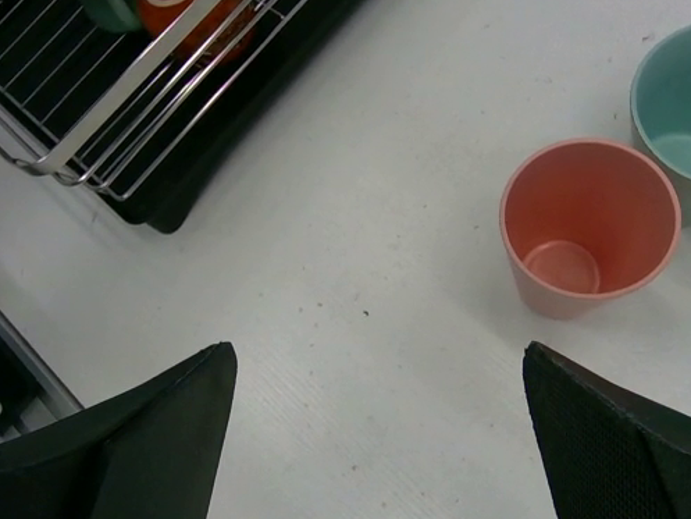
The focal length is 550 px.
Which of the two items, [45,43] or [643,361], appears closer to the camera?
[643,361]

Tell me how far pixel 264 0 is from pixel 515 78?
0.209 m

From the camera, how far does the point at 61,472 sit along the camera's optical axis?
7.0 cm

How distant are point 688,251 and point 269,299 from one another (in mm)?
312

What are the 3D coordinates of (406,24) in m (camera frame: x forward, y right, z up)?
(0.482, 0.054, 0.206)

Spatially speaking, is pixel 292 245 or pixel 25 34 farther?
pixel 25 34

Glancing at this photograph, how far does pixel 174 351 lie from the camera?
1.471 feet

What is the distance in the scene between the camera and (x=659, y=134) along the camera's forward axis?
0.379m

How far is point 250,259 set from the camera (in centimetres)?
45.4

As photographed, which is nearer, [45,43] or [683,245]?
[683,245]

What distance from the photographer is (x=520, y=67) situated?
0.442 m

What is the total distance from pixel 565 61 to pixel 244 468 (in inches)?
15.93

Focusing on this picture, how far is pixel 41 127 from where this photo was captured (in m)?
0.480

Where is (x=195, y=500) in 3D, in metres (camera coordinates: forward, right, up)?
(0.117, -0.032, -0.052)

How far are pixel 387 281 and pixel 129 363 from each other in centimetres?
22.2

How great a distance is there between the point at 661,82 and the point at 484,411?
0.241m

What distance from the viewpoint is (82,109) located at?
484 millimetres

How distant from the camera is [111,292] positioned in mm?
480

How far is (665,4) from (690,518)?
48.4 cm

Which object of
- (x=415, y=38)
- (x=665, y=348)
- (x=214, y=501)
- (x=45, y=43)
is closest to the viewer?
(x=665, y=348)

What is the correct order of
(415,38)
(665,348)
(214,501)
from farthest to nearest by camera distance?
(415,38) → (214,501) → (665,348)

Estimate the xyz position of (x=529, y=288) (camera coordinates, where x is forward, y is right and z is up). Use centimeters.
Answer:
(30.5, 10.5, -1.7)

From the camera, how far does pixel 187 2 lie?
387mm
